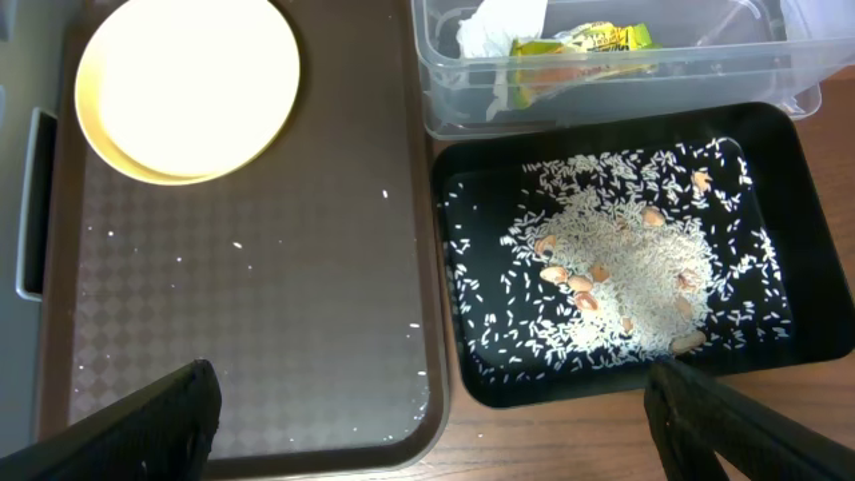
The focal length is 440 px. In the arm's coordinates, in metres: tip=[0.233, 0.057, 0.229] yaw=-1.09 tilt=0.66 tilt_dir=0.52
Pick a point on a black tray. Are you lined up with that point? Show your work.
Black tray: pixel (802, 356)
Going straight down, the gripper lands at: (433, 358)
Gap right in the image ≈ 0.264 m
Gap up in the image ≈ 0.003 m
Image right, in the arm's axes = (cos(yaw), sin(yaw)) = (cos(-1.09), sin(-1.09)) = (0.462, -0.887)
Image up, in the arm's axes = (-sin(yaw), cos(yaw)) = (0.887, 0.462)
Move = gap right * image right + gap up * image up = 0.264 * (0.462, -0.887) + 0.003 * (0.887, 0.462) = (0.125, -0.233) m
Target = tip + move = (0.233, 0.057) + (0.125, -0.233) = (0.358, -0.176) m
Distance to move = sqrt(0.125^2 + (-0.233)^2) = 0.264 m
Lined up (within 0.02 m)? 0.264 >= 0.02, so no
